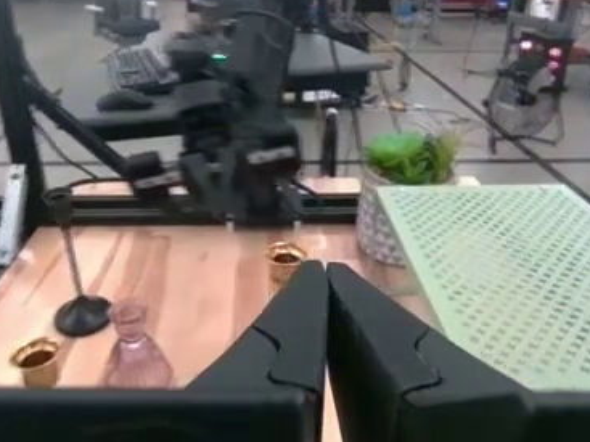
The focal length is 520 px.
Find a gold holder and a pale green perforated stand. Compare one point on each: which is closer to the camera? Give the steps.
Gold holder: pixel (34, 359), depth ≈ 36.0 cm
Pale green perforated stand: pixel (555, 298), depth ≈ 42.0 cm
Depths: 36.0 < 42.0
Closer: gold holder
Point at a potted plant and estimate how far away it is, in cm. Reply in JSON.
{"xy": [409, 156], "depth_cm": 69.7}
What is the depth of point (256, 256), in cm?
75.2
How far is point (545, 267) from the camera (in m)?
0.46
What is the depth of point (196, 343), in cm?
58.9
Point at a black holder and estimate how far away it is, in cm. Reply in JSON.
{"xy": [79, 320], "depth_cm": 60.9}
